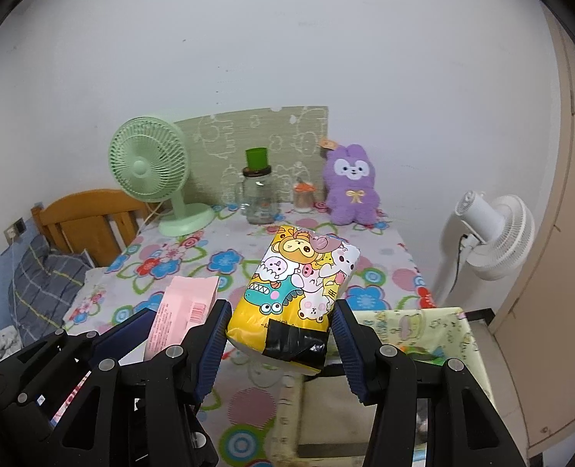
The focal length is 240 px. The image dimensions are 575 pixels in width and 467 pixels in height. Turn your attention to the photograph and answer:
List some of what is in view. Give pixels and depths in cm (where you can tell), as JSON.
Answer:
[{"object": "bed", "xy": [51, 273]}, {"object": "pink pack", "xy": [184, 308], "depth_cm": 13.0}, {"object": "yellow cartoon-print tissue pack", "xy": [298, 285], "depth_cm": 11.5}, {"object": "small jar", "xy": [304, 196], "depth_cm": 61.9}, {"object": "white floor fan", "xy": [491, 235]}, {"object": "green desk fan", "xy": [152, 173], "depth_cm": 45.1}]

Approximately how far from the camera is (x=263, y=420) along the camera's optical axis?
0.684 ft

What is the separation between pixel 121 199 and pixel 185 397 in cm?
85.9

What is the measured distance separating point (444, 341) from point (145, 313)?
0.304 m

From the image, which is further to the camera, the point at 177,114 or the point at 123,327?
the point at 177,114

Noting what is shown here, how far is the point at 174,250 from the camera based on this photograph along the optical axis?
523mm

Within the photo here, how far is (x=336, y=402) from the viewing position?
0.171 m

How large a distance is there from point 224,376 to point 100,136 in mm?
865

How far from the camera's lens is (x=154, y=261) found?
0.489 meters

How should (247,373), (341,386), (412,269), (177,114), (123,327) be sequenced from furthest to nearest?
(177,114)
(412,269)
(247,373)
(341,386)
(123,327)

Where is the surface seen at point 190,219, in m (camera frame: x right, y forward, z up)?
(-0.261, 0.606, 0.039)

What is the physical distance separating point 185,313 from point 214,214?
558mm

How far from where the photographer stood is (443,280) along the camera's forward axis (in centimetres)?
84.4

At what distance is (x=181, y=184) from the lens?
19.97 inches

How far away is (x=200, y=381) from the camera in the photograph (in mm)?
65

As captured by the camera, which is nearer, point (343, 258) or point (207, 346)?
point (207, 346)

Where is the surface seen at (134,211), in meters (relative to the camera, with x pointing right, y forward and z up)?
(-0.564, 0.746, 0.090)

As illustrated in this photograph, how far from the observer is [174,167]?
18.39 inches
